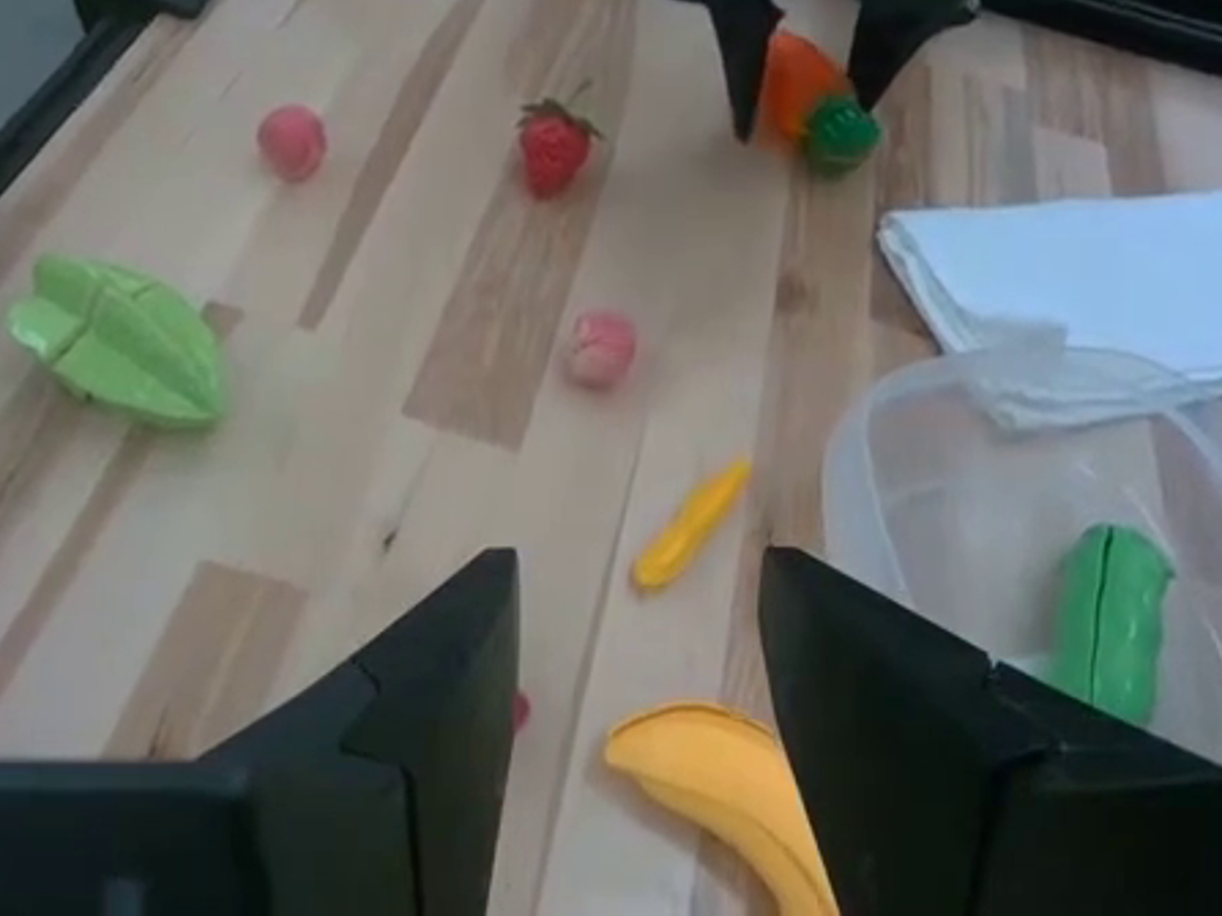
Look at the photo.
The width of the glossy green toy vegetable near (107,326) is 0.05 m.
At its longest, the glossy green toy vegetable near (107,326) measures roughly 0.07 m.
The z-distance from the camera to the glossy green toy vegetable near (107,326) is 0.29 m.
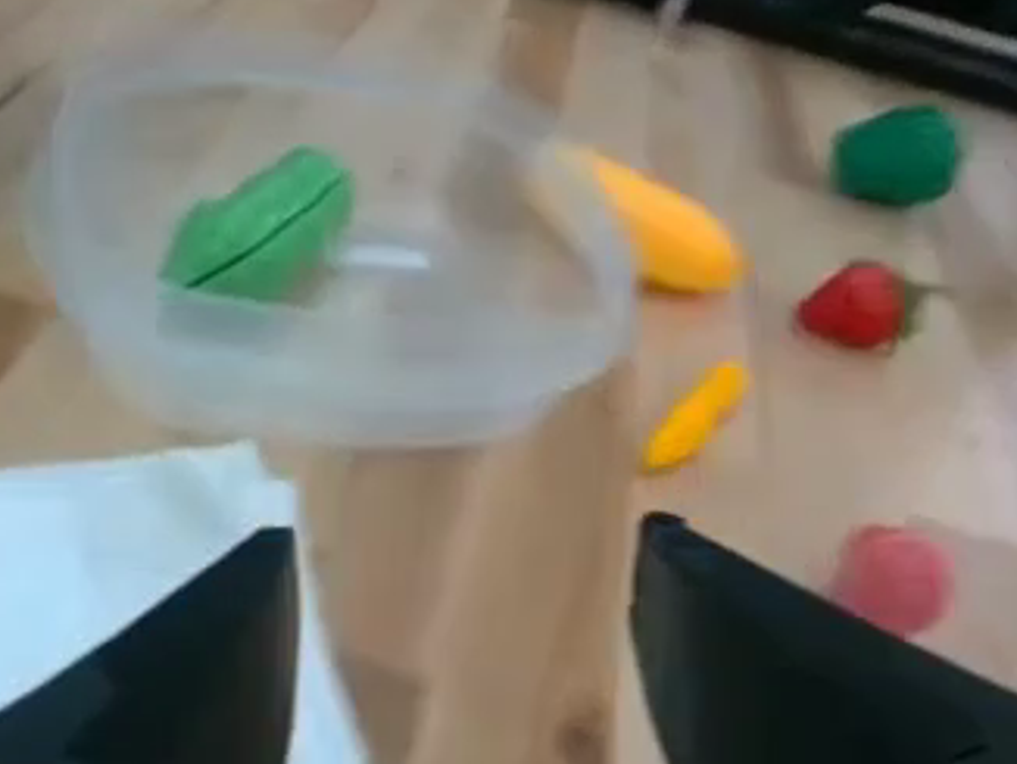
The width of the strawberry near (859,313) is 0.04 m.
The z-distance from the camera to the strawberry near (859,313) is 0.38 m.
